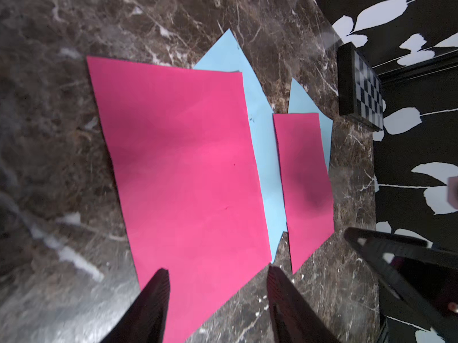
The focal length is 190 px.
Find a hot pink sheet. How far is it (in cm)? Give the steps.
Location: (173, 113)
Opposite edges: (164, 67), (217, 309)
Apparent span = √((217 - 164)² + (309 - 67)²) = 248 px
Actual span ≈ 20.7 cm
Depth = focal length × actual span / apparent span = 190 × 20.7 / 248 = 15.9 cm
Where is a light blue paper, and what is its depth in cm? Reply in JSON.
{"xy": [225, 57], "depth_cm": 20.1}
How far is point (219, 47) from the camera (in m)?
0.197
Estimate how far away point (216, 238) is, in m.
0.183
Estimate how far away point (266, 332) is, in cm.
22.6
